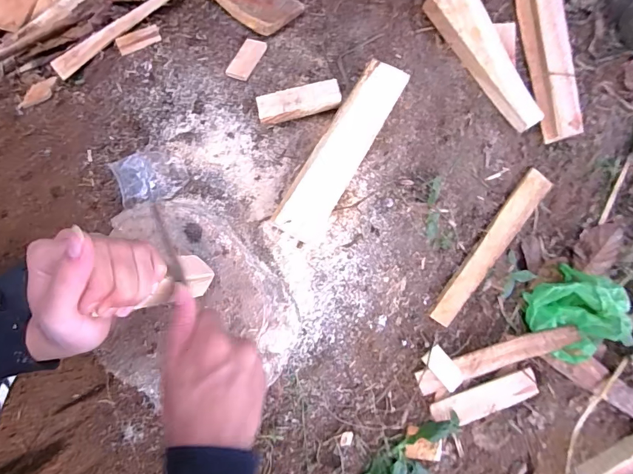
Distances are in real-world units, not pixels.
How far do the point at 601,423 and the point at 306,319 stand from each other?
25.91 inches

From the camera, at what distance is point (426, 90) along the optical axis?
23.94 inches

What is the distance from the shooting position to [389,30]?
2.030 feet

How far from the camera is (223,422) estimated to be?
260 millimetres

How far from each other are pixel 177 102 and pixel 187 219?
0.909 ft

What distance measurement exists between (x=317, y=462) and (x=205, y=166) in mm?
485

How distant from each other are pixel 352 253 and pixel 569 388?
0.521m

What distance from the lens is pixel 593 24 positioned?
25.20 inches

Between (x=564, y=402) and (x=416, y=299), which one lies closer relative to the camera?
(x=416, y=299)

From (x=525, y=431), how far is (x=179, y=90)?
82.8 cm

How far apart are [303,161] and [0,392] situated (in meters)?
0.487

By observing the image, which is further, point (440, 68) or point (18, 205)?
point (440, 68)

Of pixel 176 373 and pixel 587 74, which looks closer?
pixel 176 373

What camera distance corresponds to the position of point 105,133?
0.540 m

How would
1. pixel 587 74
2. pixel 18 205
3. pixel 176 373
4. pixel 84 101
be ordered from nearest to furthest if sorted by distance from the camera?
pixel 176 373, pixel 18 205, pixel 84 101, pixel 587 74

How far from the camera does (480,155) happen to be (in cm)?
62.6

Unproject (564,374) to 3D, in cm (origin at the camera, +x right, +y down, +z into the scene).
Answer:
(45.0, 25.1, 74.8)

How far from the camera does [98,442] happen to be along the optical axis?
519 millimetres

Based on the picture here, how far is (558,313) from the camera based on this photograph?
71.2 centimetres

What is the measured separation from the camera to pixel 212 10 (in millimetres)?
660

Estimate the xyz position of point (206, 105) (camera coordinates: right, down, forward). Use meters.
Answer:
(-0.169, -0.199, 0.564)

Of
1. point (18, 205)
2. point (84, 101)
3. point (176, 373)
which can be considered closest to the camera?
point (176, 373)

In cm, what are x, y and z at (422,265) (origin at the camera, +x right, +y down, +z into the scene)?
(16.6, 4.5, 63.0)
